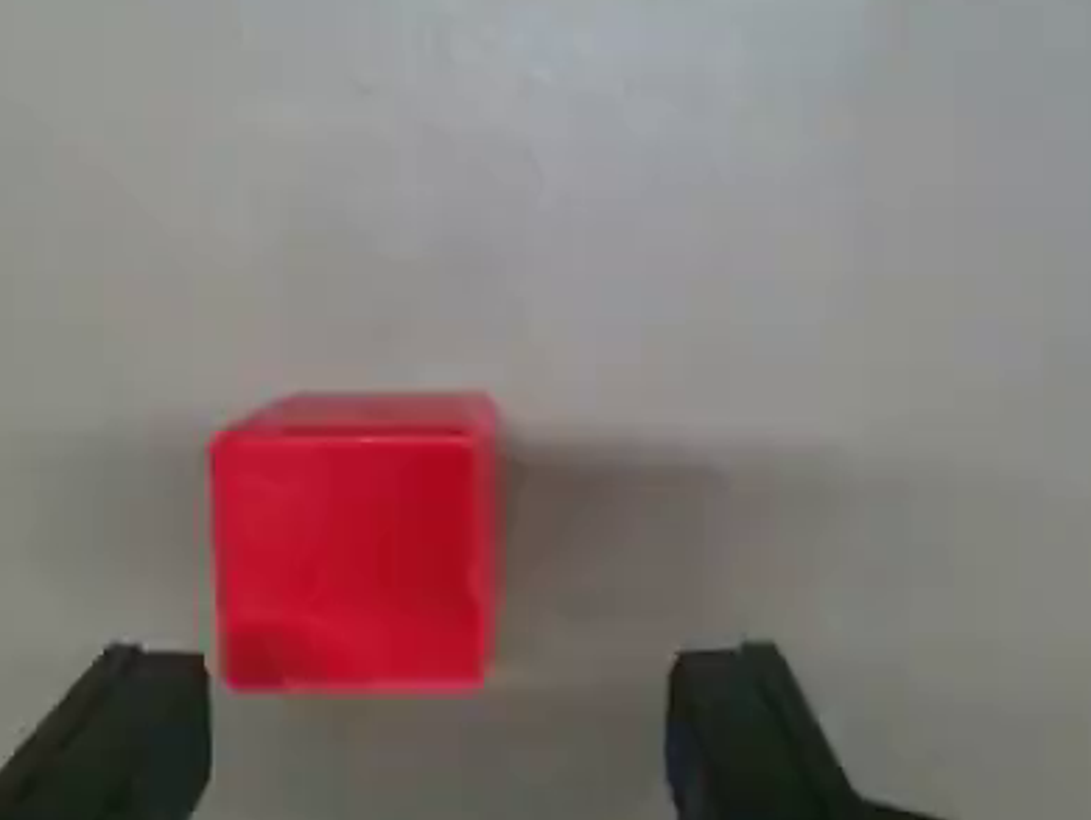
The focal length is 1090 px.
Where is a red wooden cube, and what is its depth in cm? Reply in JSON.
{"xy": [353, 499], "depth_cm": 18.8}
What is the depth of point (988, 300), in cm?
23.7
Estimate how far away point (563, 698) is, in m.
0.25
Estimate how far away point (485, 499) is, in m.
0.20
